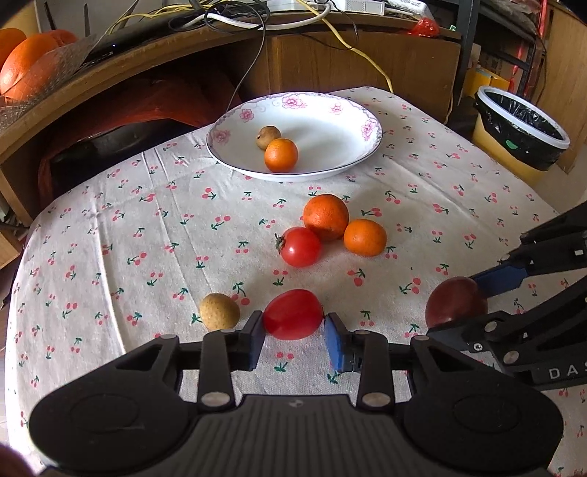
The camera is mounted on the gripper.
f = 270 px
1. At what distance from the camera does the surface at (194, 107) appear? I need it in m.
Close to 0.322 m.
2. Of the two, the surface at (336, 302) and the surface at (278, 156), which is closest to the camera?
Looks like the surface at (336, 302).
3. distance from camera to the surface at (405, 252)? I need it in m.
Around 0.188 m.
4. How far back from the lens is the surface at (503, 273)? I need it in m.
Maybe 0.124 m.
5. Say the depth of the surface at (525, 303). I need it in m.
About 0.151 m.
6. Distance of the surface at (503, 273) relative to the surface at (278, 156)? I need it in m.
roughly 0.189 m
